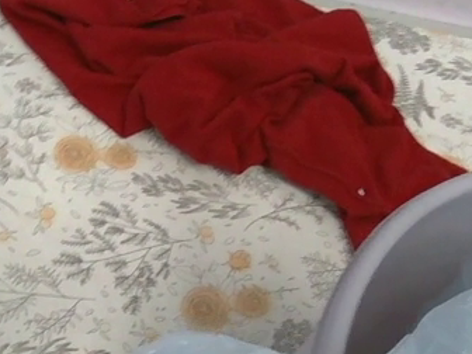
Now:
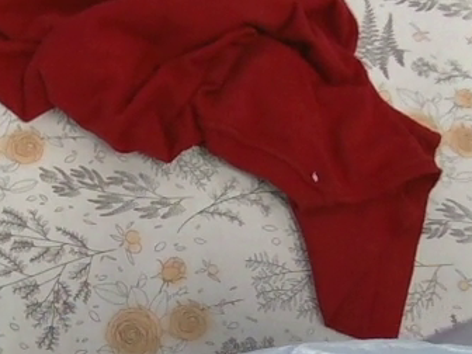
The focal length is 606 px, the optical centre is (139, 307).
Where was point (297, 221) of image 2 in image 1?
[345, 229]
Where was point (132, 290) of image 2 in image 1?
[205, 273]
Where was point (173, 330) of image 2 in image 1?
[239, 308]
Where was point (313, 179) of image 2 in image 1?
[360, 193]
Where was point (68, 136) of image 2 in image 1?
[156, 152]
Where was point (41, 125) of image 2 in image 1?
[135, 142]
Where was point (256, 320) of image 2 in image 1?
[310, 306]
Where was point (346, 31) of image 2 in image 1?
[385, 87]
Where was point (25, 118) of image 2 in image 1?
[123, 135]
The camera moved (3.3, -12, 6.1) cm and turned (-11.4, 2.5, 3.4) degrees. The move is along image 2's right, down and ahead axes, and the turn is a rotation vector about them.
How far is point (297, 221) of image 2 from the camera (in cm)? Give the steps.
Match in image 1: (345, 229)
Lens distortion: small
Without the rotation = (345, 229) rotated by (11.4, -2.5, -3.4) degrees = (316, 92)
Parallax in y = 92 − 221 = -129 px
Pixels from centre = 92 − 307 = -215 px
Depth = (focal length × move down − pixels from centre × move ahead) ÷ parallax = (606 × (-12) − (-215) × 6.1) ÷ (-129) = (-7272 − (-1311.5)) ÷ (-129) = -5960.5 ÷ (-129) = 46.2 cm
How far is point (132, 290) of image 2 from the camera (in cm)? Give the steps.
Match in image 1: (205, 273)
Lens distortion: small
Without the rotation = (205, 273) rotated by (11.4, -2.5, -3.4) degrees = (174, 146)
Parallax in y = 146 − 290 = -144 px
Pixels from centre = 146 − 307 = -161 px
Depth = (focal length × move down − pixels from centre × move ahead) ÷ parallax = (606 × (-12) − (-161) × 6.1) ÷ (-144) = (-7272 − (-982.1)) ÷ (-144) = -6289.9 ÷ (-144) = 43.7 cm
